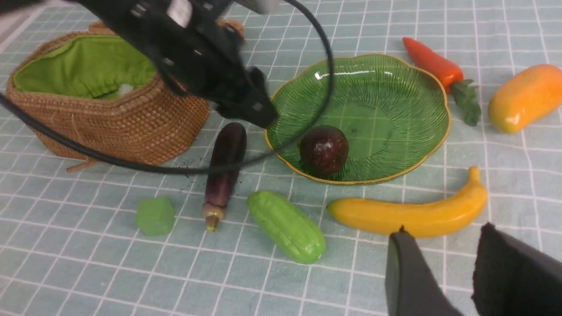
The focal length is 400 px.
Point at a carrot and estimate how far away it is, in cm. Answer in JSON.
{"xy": [428, 60], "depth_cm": 60.5}
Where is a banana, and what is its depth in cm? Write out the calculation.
Position in the image: (432, 220)
Edge pixels: (351, 226), (487, 193)
Span in pixels = sqrt((487 - 351)^2 + (226 - 193)^2) = 140 px
Physical span: about 15.4 cm
Depth = focal length * physical span / span in pixels = 400 * 15.4 / 140 = 44.0 cm
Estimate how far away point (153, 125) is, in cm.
53.5
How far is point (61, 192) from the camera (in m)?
0.604
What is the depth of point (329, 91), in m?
0.597
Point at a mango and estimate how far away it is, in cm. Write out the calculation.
Position in the image: (525, 100)
Edge pixels: (514, 76), (539, 119)
Span in pixels = sqrt((539 - 514)^2 + (119 - 76)^2) = 50 px
Physical span: about 6.5 cm
Depth = focal length * physical span / span in pixels = 400 * 6.5 / 50 = 52.0 cm
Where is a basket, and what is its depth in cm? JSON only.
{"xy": [139, 125], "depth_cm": 52.4}
